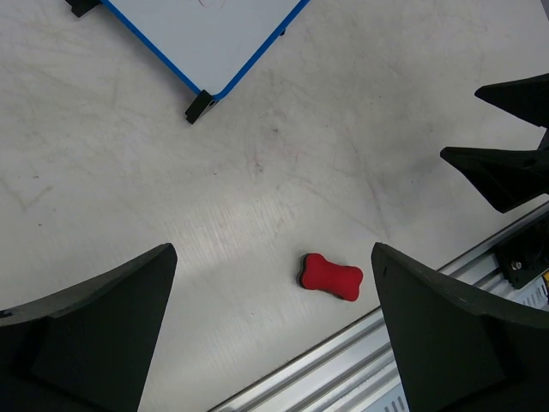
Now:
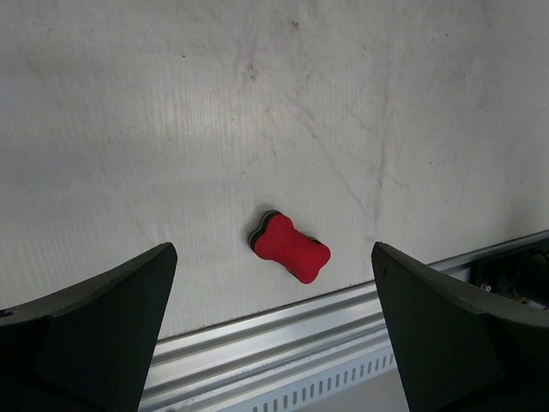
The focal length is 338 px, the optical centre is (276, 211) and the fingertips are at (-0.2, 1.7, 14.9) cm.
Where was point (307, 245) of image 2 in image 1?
[342, 271]
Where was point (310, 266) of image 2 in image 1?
[350, 286]
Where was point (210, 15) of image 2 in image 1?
[223, 145]
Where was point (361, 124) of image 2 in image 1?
[346, 173]
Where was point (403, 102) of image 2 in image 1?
[370, 148]
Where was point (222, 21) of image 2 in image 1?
[231, 145]
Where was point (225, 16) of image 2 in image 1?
[232, 142]
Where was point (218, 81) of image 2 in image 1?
[240, 180]
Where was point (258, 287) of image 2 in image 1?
[318, 317]
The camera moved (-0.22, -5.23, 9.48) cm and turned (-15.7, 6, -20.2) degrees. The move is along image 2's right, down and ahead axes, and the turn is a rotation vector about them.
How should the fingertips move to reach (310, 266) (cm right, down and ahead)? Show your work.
In image 1: (350, 286)
Lens distortion: small
Without the rotation = (350, 286) rotated by (15.7, -6, 20.2) degrees = (299, 207)
Shift in y = 207 - 266 = -59 px
Pixels from centre = 207 - 211 = -4 px
Depth = (focal length × move down - pixels from centre × move ahead) / shift = (338 × (-5.23) - (-4) × 9.48) / (-59) = (-1767.74 - (-37.92)) / (-59) = -1729.82 / (-59) = 29.3 cm
Right of the camera = (x - centre x) × depth / focal length = (310 - 276) × 29.3 / 338 = 2.9 cm
Down from the camera = (y - centre y) × depth / focal length = (266 - 211) × 29.3 / 338 = 4.8 cm
Offset = (right, down, depth) - fingertips = (2.9, 4.8, 29.3) - (-0.2, 1.7, 14.9) = (3.1, 3.1, 14.4) cm
Between the fingers? no
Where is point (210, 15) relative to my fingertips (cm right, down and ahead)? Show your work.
In image 1: (223, 145)
Lens distortion: small, but there's too little parallax to triangulate reliably
Estimated depth ≈ 22.6 cm
Right of the camera ≈ -4.5 cm
Down from the camera ≈ -13.3 cm
Offset = (right, down, depth) - fingertips = (-4.5, -13.3, 22.6) - (-0.2, 1.7, 14.9) = (-4.3, -15.0, 7.7) cm
Between the fingers? no
